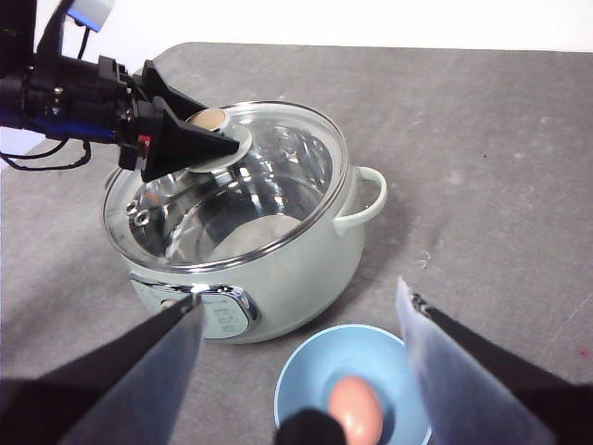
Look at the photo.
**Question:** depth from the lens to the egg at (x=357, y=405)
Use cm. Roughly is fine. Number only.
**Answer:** 32

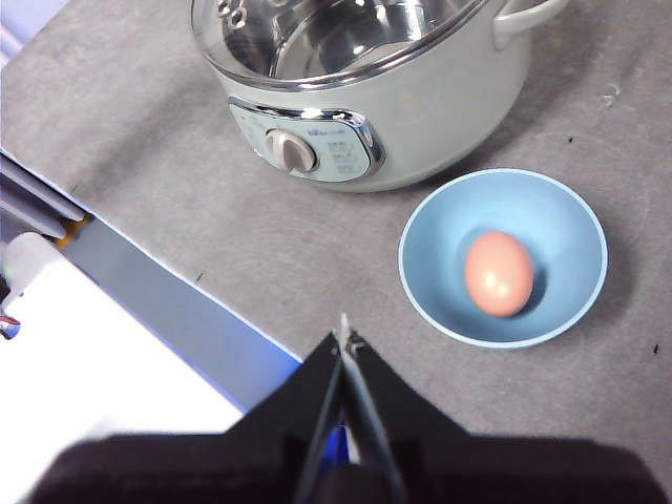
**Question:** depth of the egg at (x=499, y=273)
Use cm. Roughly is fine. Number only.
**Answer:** 30

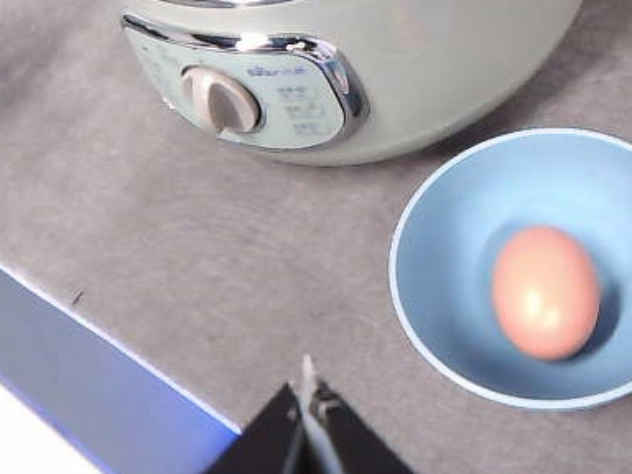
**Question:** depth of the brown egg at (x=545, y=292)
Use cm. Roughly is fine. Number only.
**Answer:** 30

